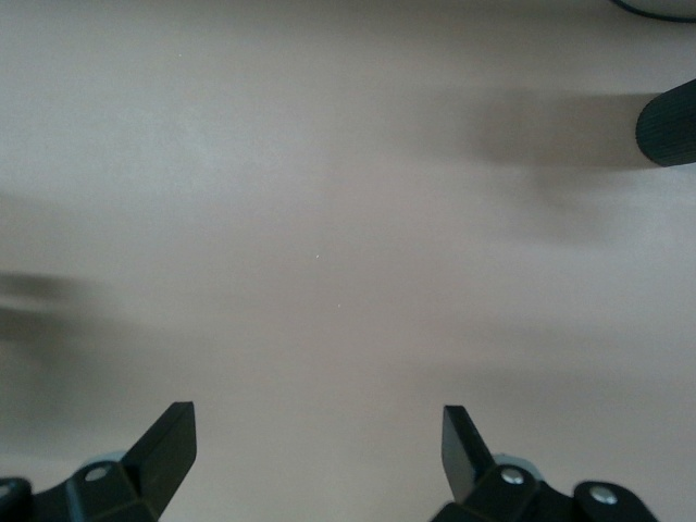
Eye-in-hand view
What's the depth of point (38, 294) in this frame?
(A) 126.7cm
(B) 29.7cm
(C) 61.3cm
C
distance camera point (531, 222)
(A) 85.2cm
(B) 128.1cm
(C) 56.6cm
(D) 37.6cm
C
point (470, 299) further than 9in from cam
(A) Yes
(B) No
A
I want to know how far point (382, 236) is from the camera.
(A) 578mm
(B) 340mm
A
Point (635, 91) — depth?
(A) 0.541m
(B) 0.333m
A
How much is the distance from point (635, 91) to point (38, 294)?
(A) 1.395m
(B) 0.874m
B
